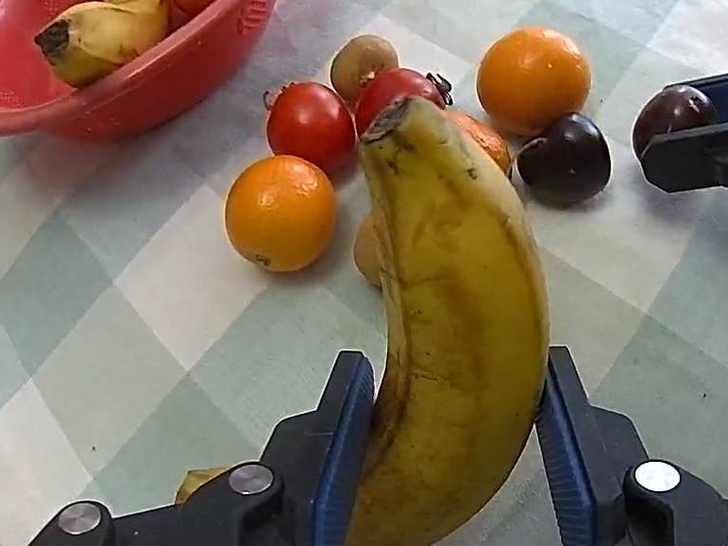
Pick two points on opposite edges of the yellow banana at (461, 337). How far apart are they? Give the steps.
True span ≈ 2.9 cm
Opposite edges: (386, 334), (549, 341)
Span in pixels = √((549 - 386)² + (341 - 334)²) = 163 px
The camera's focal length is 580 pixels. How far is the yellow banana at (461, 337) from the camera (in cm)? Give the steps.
Depth = focal length · true span / span in pixels = 580 · 2.9 / 163 = 10.3 cm
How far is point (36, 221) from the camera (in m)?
0.21
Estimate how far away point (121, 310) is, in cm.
19.0
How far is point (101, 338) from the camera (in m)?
0.18
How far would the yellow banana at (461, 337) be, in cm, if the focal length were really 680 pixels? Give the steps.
Depth = focal length · true span / span in pixels = 680 · 2.9 / 163 = 12.1 cm
